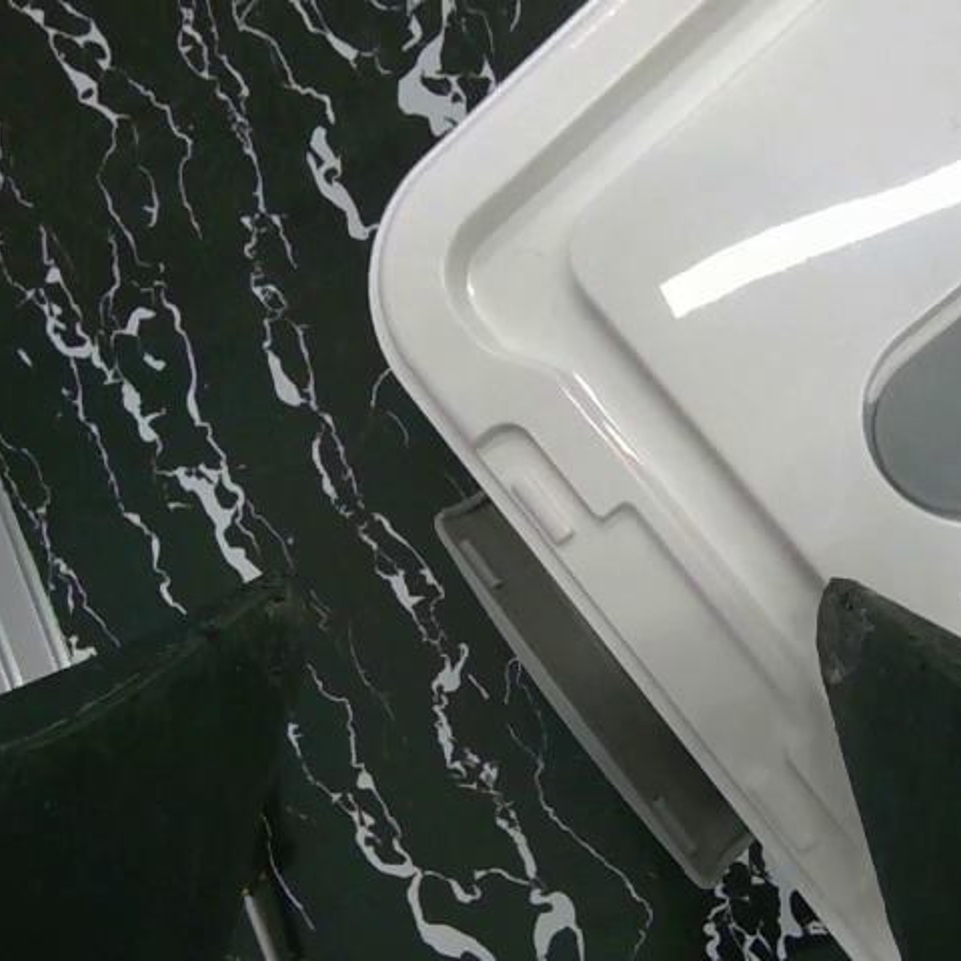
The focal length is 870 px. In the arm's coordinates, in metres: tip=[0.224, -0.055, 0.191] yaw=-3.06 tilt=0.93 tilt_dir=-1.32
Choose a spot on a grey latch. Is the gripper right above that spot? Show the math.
Grey latch: pixel (615, 721)
Spot straight below the gripper: (586, 582)
Offset right in the image ≈ 0.002 m
Offset up in the image ≈ -0.031 m
Image right, in the arm's axes = (cos(yaw), sin(yaw)) = (cos(-3.06), sin(-3.06)) = (-0.997, -0.082)
Image up, in the arm's axes = (-sin(yaw), cos(yaw)) = (0.082, -0.997)
Move = offset right × image right + offset up × image up = 0.002 × (-0.997, -0.082) + (-0.031) × (0.082, -0.997) = (-0.005, 0.031) m
New position = tip + move = (0.224, -0.055) + (-0.005, 0.031) = (0.219, -0.024) m
Distance to move = √((-0.005)² + 0.031²) = 0.031 m
Lined up (within 0.02 m)? 0.031 ≥ 0.02, so no
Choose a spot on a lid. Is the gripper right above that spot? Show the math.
Lid: pixel (897, 295)
Spot straight below the gripper: (586, 582)
Offset right in the image ≈ 0.059 m
Offset up in the image ≈ 0.053 m
Image right, in the arm's axes = (cos(yaw), sin(yaw)) = (cos(-3.06), sin(-3.06)) = (-0.997, -0.082)
Image up, in the arm's axes = (-sin(yaw), cos(yaw)) = (0.082, -0.997)
Move = offset right × image right + offset up × image up = 0.059 × (-0.997, -0.082) + 0.053 × (0.082, -0.997) = (-0.054, -0.058) m
New position = tip + move = (0.224, -0.055) + (-0.054, -0.058) = (0.170, -0.113) m
Distance to move = √((-0.054)² + (-0.058)²) = 0.079 m
Lined up (within 0.02 m)? 0.079 ≥ 0.02, so no
